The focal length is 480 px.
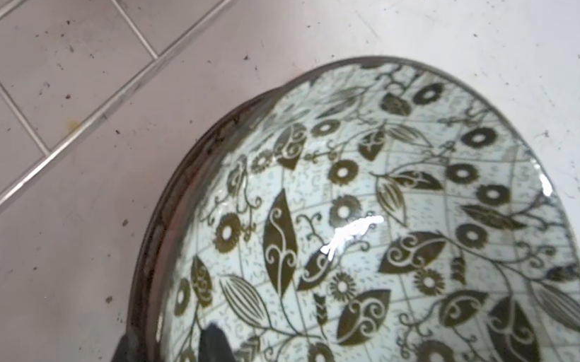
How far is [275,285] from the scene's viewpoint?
0.15 m

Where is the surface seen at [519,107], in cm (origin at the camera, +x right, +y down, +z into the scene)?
(10.3, -3.5, 25.4)

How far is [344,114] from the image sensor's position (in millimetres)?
132

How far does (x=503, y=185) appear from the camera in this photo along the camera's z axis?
14.6 centimetres

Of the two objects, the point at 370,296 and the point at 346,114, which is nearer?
the point at 346,114

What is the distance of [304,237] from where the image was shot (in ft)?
0.51

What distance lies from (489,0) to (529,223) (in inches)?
5.71

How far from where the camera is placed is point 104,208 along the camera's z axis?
155 millimetres

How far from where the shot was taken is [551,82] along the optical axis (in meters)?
0.27

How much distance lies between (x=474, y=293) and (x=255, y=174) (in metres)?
0.07

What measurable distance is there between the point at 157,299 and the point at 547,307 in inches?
4.33

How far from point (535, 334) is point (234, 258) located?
81mm

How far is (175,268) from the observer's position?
8.7cm

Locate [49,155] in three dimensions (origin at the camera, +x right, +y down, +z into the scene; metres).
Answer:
(-0.079, -0.007, 0.145)

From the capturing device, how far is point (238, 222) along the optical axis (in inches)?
5.52

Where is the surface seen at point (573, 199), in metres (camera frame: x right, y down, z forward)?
(0.125, 0.004, 0.263)

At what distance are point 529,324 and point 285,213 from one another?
0.224 ft

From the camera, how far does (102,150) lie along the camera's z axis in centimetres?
15.5

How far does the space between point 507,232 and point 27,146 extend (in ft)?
0.47
